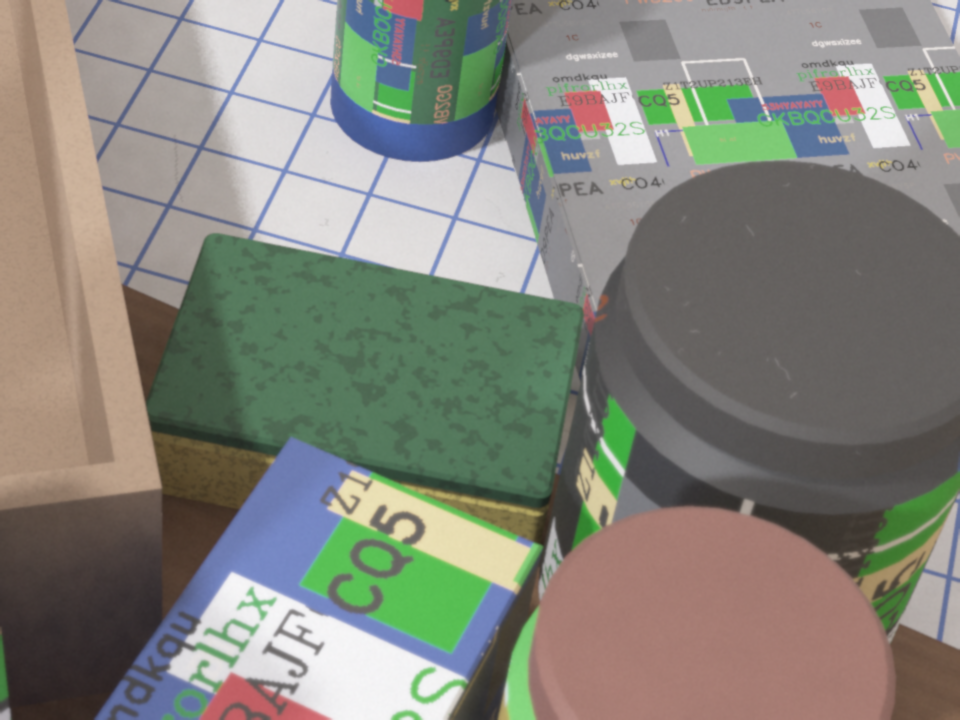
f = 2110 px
How much distance lies between pixel column 509, row 15 and pixel column 374, row 585, point to point, in cm? Return JSON.

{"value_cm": 22.6}

distance from camera to the sponge located at column 363, row 380, in cm? Return JSON.

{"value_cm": 51.9}

How far away does pixel column 72, row 343 sit from the point where this was shot, in cm? Return JSON.

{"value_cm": 53.4}

At what distance from the camera does the jar located at column 777, row 371 appear, in cm? Return JSON.

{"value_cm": 41.9}

What is the direct line distance between the jar located at column 777, row 371 and the sponge located at column 363, row 380, in cm? Return JSON.

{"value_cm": 13.3}

